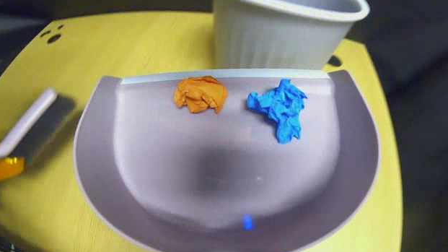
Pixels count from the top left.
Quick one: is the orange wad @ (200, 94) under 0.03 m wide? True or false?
False.
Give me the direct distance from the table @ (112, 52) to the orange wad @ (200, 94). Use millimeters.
Going straight from the table @ (112, 52) to the orange wad @ (200, 94) covers 449 mm.
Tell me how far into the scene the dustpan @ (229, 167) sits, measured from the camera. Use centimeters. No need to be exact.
From the lens, the dustpan @ (229, 167) is about 17 cm away.
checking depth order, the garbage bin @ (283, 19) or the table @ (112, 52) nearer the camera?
Of the garbage bin @ (283, 19) and the table @ (112, 52), the one in front from the camera's view is the garbage bin.
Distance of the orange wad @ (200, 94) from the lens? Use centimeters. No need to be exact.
From the viewpoint of this photo, the orange wad @ (200, 94) is 18 cm away.
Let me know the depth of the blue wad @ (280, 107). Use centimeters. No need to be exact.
From the lens, the blue wad @ (280, 107) is about 17 cm away.
